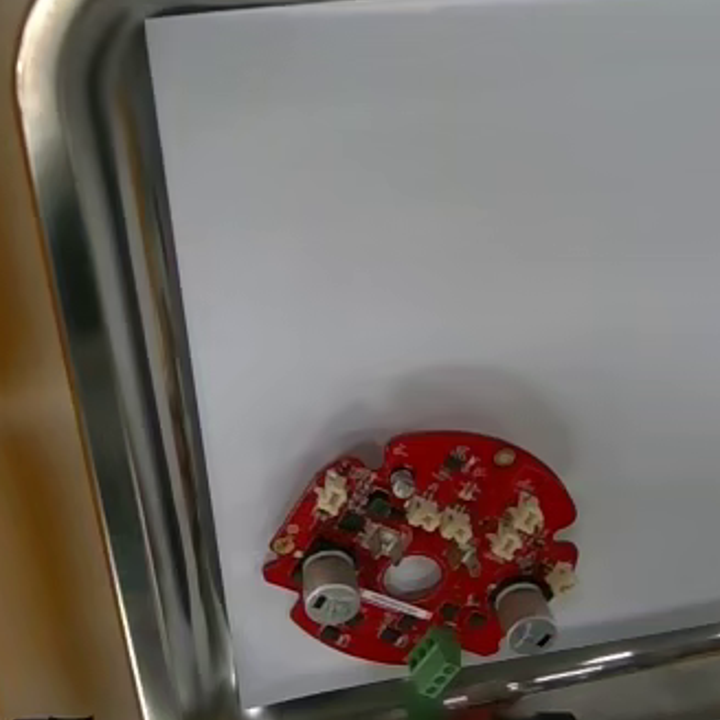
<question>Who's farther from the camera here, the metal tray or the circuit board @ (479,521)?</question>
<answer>the circuit board</answer>
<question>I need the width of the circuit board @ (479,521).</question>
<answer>9.3 centimeters</answer>
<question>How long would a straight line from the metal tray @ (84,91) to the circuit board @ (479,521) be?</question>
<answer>16.2 centimeters</answer>
